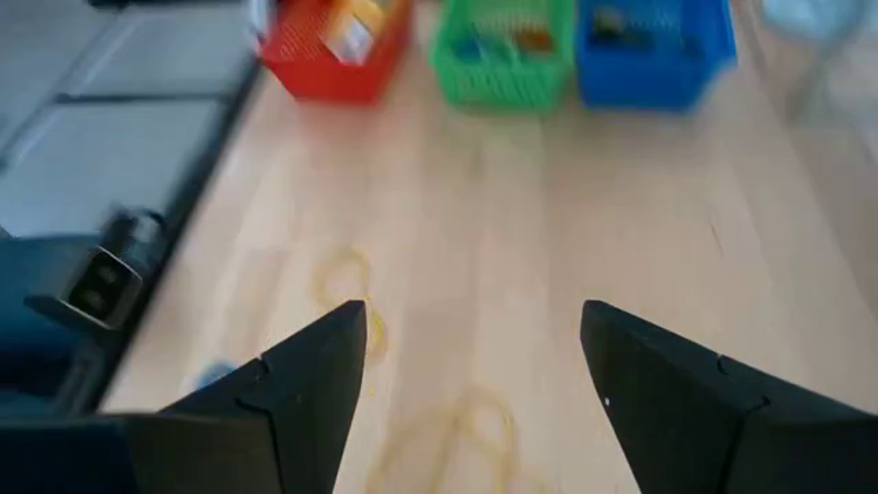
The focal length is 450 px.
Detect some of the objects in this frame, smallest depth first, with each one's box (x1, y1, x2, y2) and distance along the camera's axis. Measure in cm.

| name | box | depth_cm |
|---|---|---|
| yellow cord | [365, 388, 549, 494] | 25.4 |
| yellow cord | [311, 247, 387, 366] | 28.5 |
| green plastic basket | [431, 0, 575, 111] | 36.2 |
| blue plastic basket | [576, 0, 735, 113] | 40.6 |
| small blue object | [453, 34, 482, 63] | 41.7 |
| red plastic basket | [262, 0, 412, 103] | 42.9 |

